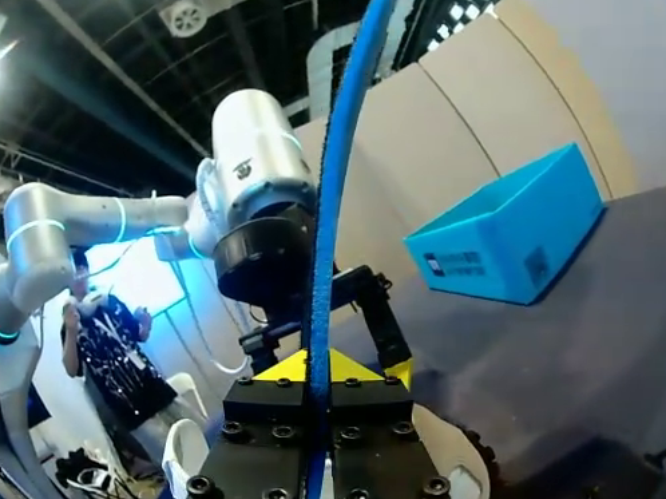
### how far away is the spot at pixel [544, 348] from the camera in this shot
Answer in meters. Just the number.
0.22

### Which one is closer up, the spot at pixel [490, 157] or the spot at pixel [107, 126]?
spot at pixel [490, 157]

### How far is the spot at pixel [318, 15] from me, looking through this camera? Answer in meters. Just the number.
3.71

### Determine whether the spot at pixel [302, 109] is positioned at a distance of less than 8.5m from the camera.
Yes.

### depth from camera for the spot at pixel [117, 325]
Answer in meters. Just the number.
1.06

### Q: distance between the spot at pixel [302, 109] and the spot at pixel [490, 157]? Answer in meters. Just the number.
5.11

